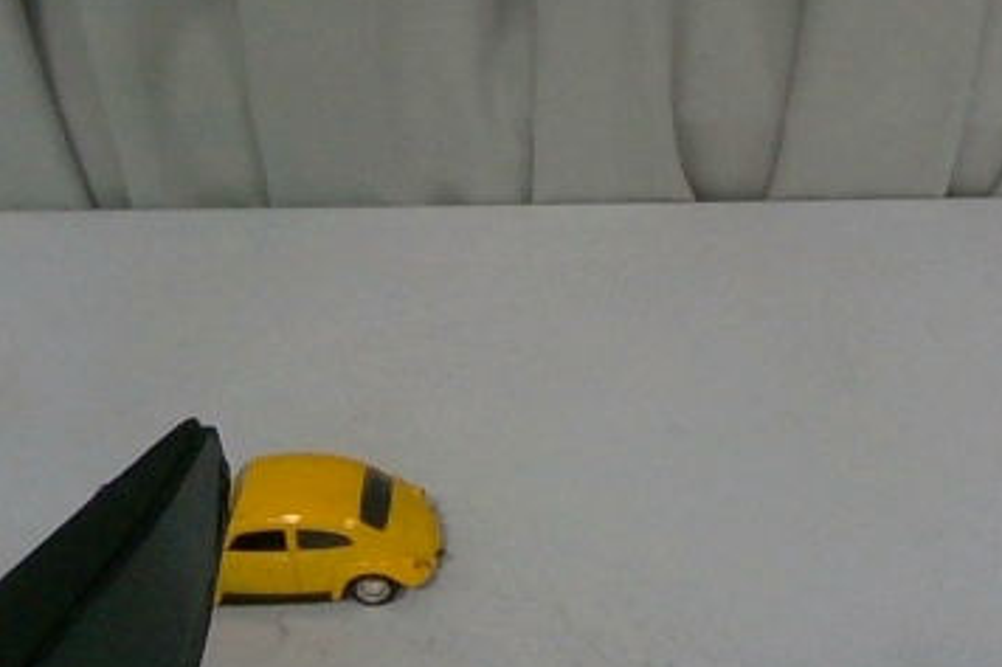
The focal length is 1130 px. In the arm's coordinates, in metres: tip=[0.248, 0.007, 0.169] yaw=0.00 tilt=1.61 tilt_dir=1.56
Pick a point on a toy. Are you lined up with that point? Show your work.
Toy: pixel (327, 527)
Where the gripper would land if it went straight down: below the image
Gap right in the image ~ -0.083 m
Gap up in the image ~ 0.200 m
Image right, in the arm's axes = (cos(yaw), sin(yaw)) = (cos(0.00), sin(0.00)) = (1.000, 0.000)
Image up, in the arm's axes = (-sin(yaw), cos(yaw)) = (0.000, 1.000)
Move = gap right * image right + gap up * image up = -0.083 * (1.000, 0.000) + 0.200 * (0.000, 1.000) = (-0.083, 0.200) m
Target = tip + move = (0.248, 0.007) + (-0.083, 0.200) = (0.165, 0.207) m
Distance to move = sqrt((-0.083)**2 + 0.200**2) = 0.217 m
Lined up (within 0.02 m)? 0.217 >= 0.02, so no
